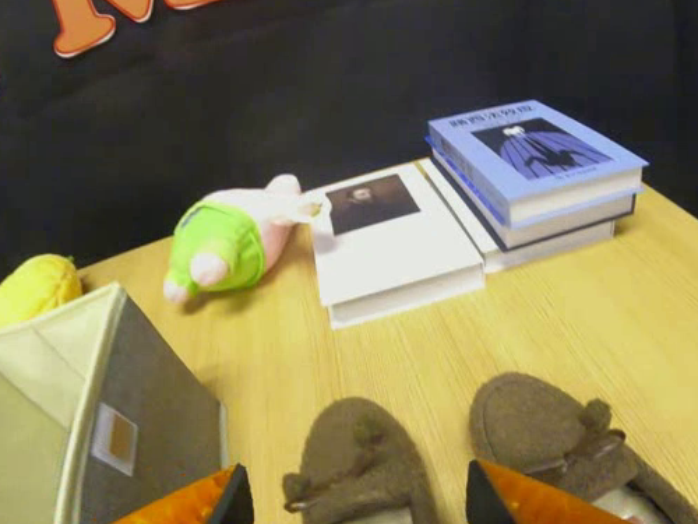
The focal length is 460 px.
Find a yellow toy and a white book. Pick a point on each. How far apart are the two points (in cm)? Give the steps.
Yellow toy: at (41, 287), depth ≈ 54.5 cm
White book: at (394, 252), depth ≈ 45.5 cm
Difference in the image plane ≈ 49.0 cm
Depth difference = 54.5 − 45.5 = 9.0 cm
Straight-line distance = √(difference in the image plane² + depth difference²) = √(49.0² + 9.0²) = 49.8 cm
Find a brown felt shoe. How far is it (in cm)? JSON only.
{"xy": [358, 489], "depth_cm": 21.8}
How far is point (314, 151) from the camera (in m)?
0.742
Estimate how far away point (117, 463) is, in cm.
19.2
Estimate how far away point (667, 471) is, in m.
0.218
